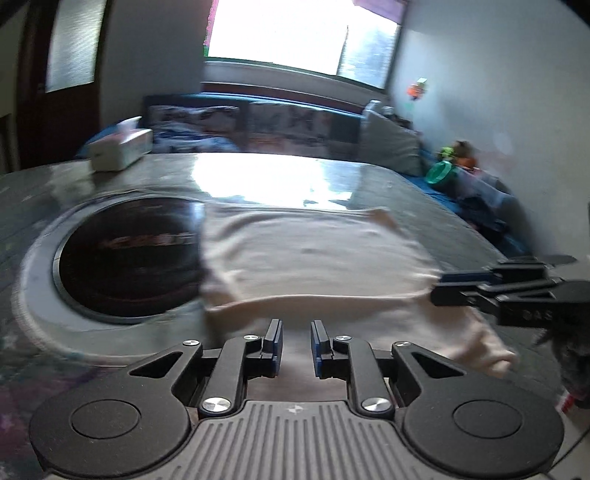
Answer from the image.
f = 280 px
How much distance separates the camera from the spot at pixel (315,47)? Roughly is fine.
88 in
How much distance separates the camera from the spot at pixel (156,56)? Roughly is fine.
53 in
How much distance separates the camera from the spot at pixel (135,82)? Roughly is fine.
55 in
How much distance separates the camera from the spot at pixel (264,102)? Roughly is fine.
66 in
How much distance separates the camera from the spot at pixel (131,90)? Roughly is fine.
56 in
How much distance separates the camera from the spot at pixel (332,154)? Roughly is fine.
81 in
